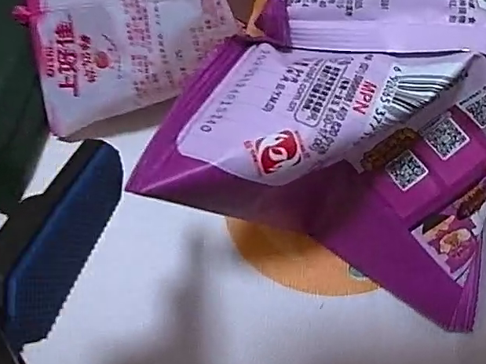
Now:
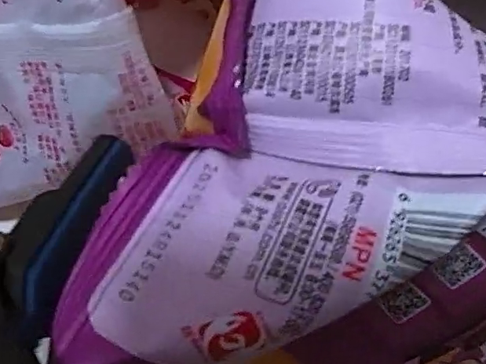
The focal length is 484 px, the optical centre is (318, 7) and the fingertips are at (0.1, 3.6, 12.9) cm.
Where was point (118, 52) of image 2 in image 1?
out of view
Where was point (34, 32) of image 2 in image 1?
out of view
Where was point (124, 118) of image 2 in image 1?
[202, 34]
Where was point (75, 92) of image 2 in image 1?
[166, 16]
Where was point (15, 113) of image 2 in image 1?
[113, 39]
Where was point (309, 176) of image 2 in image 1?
[332, 56]
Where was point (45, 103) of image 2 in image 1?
[140, 28]
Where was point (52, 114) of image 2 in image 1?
[145, 36]
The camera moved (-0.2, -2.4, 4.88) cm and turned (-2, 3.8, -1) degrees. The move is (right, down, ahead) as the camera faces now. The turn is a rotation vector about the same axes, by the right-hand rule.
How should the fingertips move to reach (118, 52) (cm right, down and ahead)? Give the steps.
Same point in image 1: out of view, so can't triangulate
Depth by eye ≈ 11.3 cm
Right of the camera ≈ -5.0 cm
Down from the camera ≈ 1.1 cm
From the fingertips = (right, down, depth) - fingertips = (-5.0, 1.1, 11.3) - (0.1, 3.6, 12.9) = (-5.1, -2.5, -1.6) cm
Between the fingers? no
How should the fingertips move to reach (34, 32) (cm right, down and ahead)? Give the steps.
Same point in image 1: out of view, so can't triangulate
Depth by eye ≈ 11.1 cm
Right of the camera ≈ -7.4 cm
Down from the camera ≈ 0.7 cm
From the fingertips = (right, down, depth) - fingertips = (-7.4, 0.7, 11.1) - (0.1, 3.6, 12.9) = (-7.5, -2.9, -1.8) cm
Between the fingers? no
